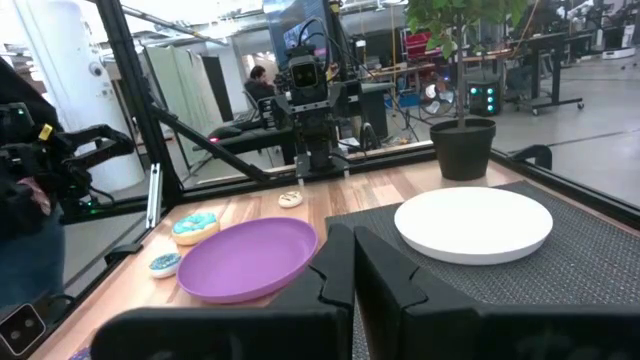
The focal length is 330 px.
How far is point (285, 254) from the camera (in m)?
0.47
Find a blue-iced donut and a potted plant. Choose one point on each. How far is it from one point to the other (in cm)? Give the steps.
Blue-iced donut: at (198, 225), depth ≈ 55.5 cm
Potted plant: at (463, 135), depth ≈ 57.4 cm
Offset across the image ≈ 48.8 cm
Depth offset = 57.4 - 55.5 = 1.9 cm
Total distance = sqrt(offset across the image^2 + depth offset^2) = sqrt(48.8^2 + 1.9^2) = 48.8 cm
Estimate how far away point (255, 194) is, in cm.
74.5
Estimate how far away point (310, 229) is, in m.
0.48
